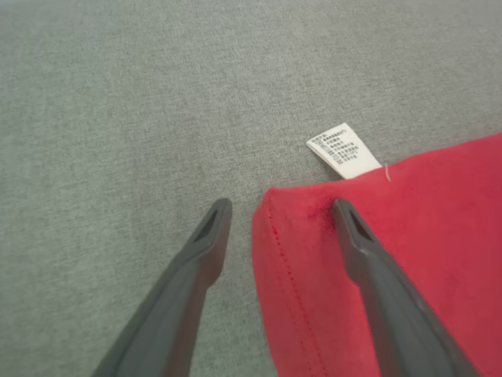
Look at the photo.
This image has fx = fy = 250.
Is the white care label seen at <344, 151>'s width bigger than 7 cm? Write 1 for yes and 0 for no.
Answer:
0
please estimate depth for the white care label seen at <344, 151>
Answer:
13 cm.
